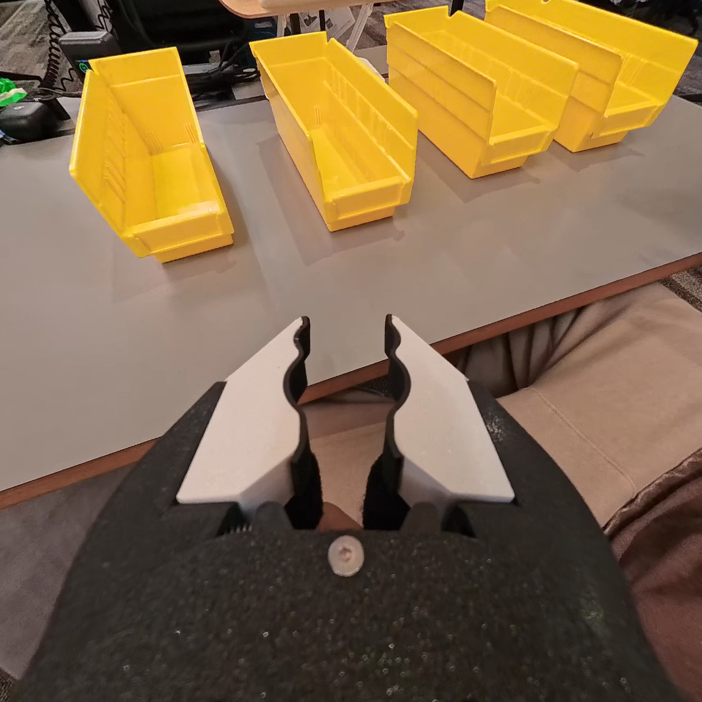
<question>depth from camera for the grey table at [114, 342]
A. 3 inches B. 1 inch C. 5 inches D. 11 inches</question>
<answer>D</answer>
<question>Give me the range from the camera to the spot at pixel [619, 474].
A. 6 inches B. 9 inches</question>
<answer>B</answer>
<question>What's the distance to the spot at pixel [288, 194] from the camera position?
A. 2 inches B. 15 inches C. 4 inches D. 8 inches</question>
<answer>B</answer>
<question>So which is further, the spot at pixel [467, 334] or the spot at pixel [625, 119]?
A. the spot at pixel [467, 334] B. the spot at pixel [625, 119]</question>
<answer>B</answer>
<question>How far away from the viewer does the spot at pixel [418, 106] sit?
A. 37 inches B. 17 inches</question>
<answer>B</answer>
<question>Say the depth of the spot at pixel [624, 149].
A. 23 inches B. 16 inches</question>
<answer>B</answer>
